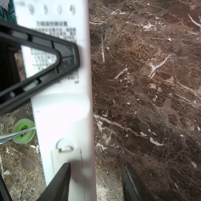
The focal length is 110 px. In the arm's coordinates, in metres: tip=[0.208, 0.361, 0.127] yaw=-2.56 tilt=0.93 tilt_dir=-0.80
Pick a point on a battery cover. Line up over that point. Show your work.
Battery cover: at (68, 158)
Spot straight below the gripper: (95, 167)
Gap right in the image ≈ -0.020 m
Gap up in the image ≈ 0.007 m
Image right, in the arm's axes = (cos(yaw), sin(yaw)) = (cos(-2.56), sin(-2.56)) = (-0.836, -0.549)
Image up, in the arm's axes = (-sin(yaw), cos(yaw)) = (0.549, -0.836)
Move = gap right * image right + gap up * image up = -0.020 * (-0.836, -0.549) + 0.007 * (0.549, -0.836) = (0.021, 0.005) m
Goal = tip + move = (0.208, 0.361) + (0.021, 0.005) = (0.229, 0.366) m
Distance to move = sqrt(0.021^2 + 0.005^2) = 0.022 m
Already lined up (within 0.02 m)? 0.022 >= 0.02, so no
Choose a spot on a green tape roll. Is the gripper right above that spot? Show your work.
Green tape roll: at (29, 135)
Spot straight below the gripper: (95, 167)
Gap right in the image ≈ -0.169 m
Gap up in the image ≈ 0.051 m
Image right, in the arm's axes = (cos(yaw), sin(yaw)) = (cos(-2.56), sin(-2.56)) = (-0.836, -0.549)
Image up, in the arm's axes = (-sin(yaw), cos(yaw)) = (0.549, -0.836)
Move = gap right * image right + gap up * image up = -0.169 * (-0.836, -0.549) + 0.051 * (0.549, -0.836) = (0.169, 0.050) m
Goal = tip + move = (0.208, 0.361) + (0.169, 0.050) = (0.377, 0.411) m
Distance to move = sqrt(0.169^2 + 0.050^2) = 0.176 m
Lined up (within 0.02 m)? 0.176 >= 0.02, so no
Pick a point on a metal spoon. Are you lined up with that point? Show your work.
Metal spoon: at (11, 136)
Spot straight below the gripper: (95, 167)
Gap right in the image ≈ -0.202 m
Gap up in the image ≈ 0.049 m
Image right, in the arm's axes = (cos(yaw), sin(yaw)) = (cos(-2.56), sin(-2.56)) = (-0.836, -0.549)
Image up, in the arm's axes = (-sin(yaw), cos(yaw)) = (0.549, -0.836)
Move = gap right * image right + gap up * image up = -0.202 * (-0.836, -0.549) + 0.049 * (0.549, -0.836) = (0.196, 0.070) m
Goal = tip + move = (0.208, 0.361) + (0.196, 0.070) = (0.404, 0.431) m
Distance to move = sqrt(0.196^2 + 0.070^2) = 0.208 m
Lined up (within 0.02 m)? 0.208 >= 0.02, so no
